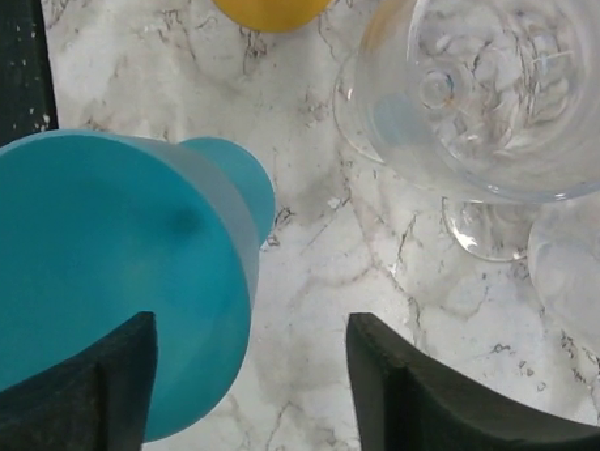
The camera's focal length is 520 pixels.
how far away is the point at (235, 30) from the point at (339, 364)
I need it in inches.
The distance is about 7.7 inches.

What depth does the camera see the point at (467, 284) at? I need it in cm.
About 29.7 centimetres.

